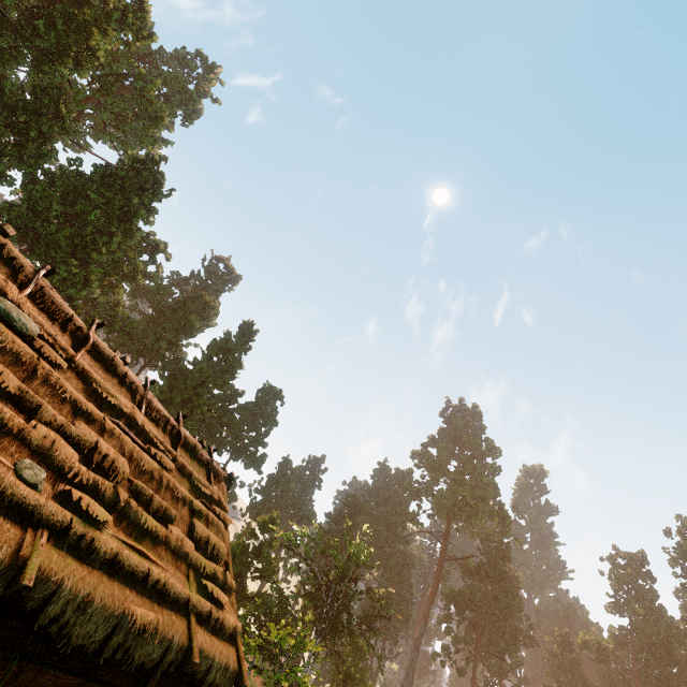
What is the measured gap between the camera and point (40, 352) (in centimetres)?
730

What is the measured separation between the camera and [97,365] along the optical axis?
29.7ft

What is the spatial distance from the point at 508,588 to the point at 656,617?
20779 millimetres

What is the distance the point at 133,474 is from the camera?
8.23m

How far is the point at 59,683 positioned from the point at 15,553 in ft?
8.42

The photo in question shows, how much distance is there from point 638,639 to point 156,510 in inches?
2760

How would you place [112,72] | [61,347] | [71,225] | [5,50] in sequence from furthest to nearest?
[112,72] > [71,225] > [5,50] > [61,347]

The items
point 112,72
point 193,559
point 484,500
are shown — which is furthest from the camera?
point 484,500

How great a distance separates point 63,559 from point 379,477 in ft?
232

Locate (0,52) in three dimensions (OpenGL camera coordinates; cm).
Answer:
(-2342, 1990, -2345)

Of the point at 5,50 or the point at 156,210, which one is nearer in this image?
the point at 5,50

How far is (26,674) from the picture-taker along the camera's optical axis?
5.19m

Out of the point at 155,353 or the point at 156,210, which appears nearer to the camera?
the point at 156,210

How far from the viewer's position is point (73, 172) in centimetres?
3053

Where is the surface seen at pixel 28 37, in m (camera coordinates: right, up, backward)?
(-21.81, 21.22, -23.78)

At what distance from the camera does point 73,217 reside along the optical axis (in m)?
30.1

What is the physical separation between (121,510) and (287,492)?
63940 millimetres

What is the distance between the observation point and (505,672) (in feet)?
151

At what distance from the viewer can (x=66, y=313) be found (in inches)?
338

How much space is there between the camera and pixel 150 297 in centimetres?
4978

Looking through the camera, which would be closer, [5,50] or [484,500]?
[5,50]

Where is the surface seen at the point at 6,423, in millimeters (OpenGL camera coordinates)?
(-5641, -1340, -5758)

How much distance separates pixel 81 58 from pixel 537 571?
112776 mm
